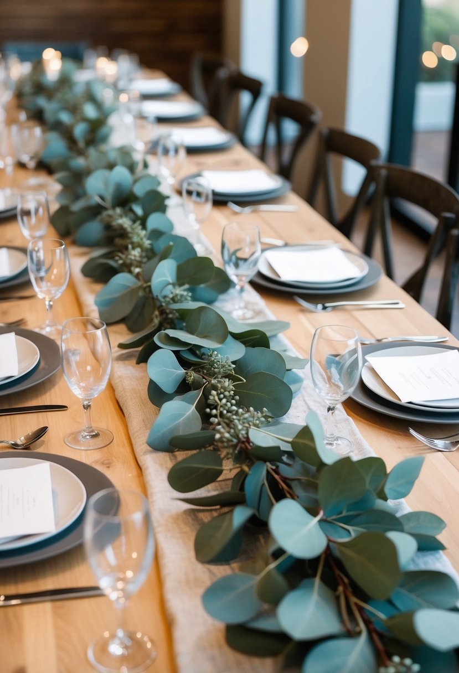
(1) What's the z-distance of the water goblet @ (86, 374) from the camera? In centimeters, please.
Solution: 183.3 centimeters
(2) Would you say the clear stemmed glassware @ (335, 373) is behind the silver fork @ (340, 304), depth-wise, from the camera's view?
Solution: no
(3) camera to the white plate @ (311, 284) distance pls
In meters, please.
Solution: 2.378 meters
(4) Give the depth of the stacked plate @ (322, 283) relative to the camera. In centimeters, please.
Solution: 237.9 centimeters
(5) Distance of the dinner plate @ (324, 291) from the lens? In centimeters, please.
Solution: 236.3 centimeters
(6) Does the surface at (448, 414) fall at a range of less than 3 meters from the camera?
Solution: yes
